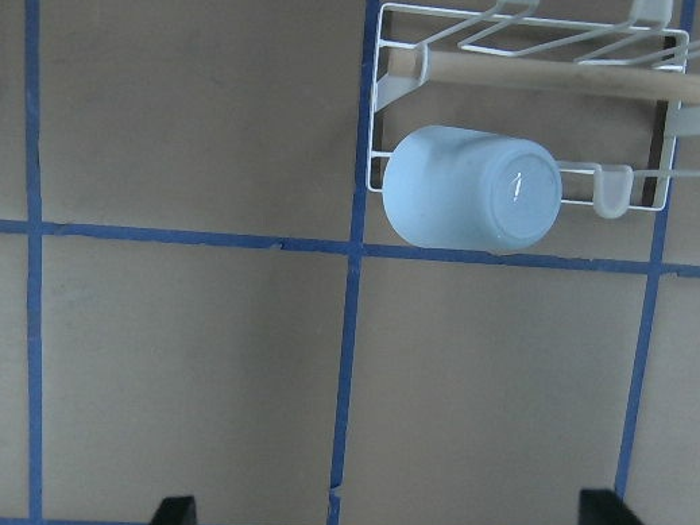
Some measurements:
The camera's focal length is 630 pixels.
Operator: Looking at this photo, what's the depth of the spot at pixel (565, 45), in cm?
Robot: Approx. 47 cm
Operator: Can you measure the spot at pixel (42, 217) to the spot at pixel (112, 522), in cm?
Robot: Approx. 25 cm
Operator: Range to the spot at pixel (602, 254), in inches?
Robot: Approx. 20 in
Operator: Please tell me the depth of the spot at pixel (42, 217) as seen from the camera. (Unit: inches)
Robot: Approx. 18 in
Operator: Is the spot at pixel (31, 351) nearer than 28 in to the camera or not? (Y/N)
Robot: Y
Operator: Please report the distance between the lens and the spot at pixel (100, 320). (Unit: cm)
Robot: Approx. 47 cm
